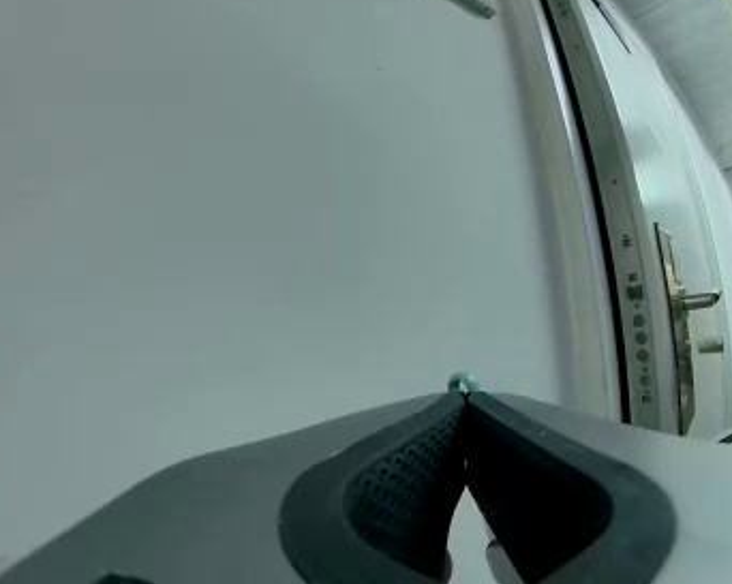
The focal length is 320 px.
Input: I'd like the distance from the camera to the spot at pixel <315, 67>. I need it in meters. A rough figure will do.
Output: Looks like 0.22 meters.
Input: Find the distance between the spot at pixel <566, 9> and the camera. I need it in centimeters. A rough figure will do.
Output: 40 centimeters or so.
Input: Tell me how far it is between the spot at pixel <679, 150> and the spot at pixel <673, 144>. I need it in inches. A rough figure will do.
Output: They're about 5 inches apart.
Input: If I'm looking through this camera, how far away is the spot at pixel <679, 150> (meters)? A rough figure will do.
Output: Its depth is about 0.71 meters.
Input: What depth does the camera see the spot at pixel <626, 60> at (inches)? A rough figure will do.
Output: Estimated at 20 inches.
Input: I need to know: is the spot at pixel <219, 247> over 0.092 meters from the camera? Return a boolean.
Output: true
